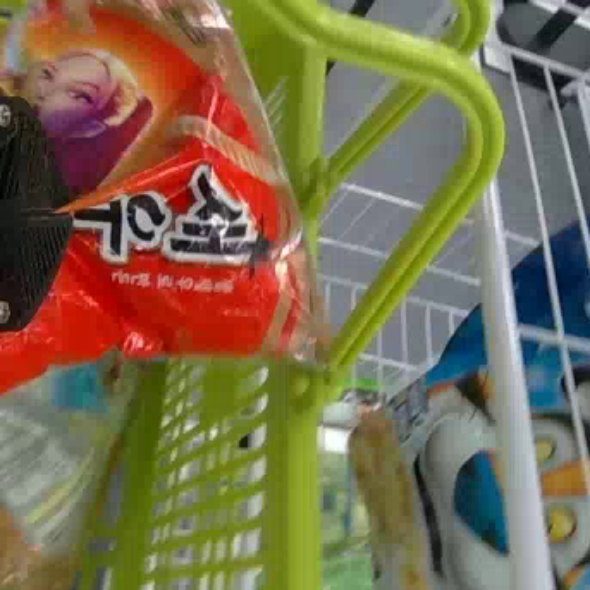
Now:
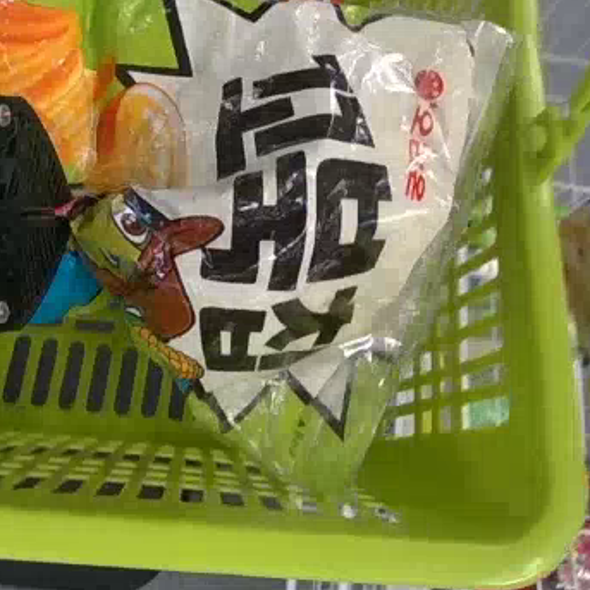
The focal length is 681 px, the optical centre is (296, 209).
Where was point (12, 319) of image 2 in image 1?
on the gripper
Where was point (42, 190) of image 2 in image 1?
on the gripper
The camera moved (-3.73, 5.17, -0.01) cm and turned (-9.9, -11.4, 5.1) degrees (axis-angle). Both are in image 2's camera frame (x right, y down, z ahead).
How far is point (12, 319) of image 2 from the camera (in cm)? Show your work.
In image 1: it moves with the camera, so can't triangulate
Depth by eye ~ 15.3 cm
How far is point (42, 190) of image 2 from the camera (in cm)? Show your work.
In image 1: it moves with the camera, so can't triangulate
Depth by eye ~ 16.5 cm
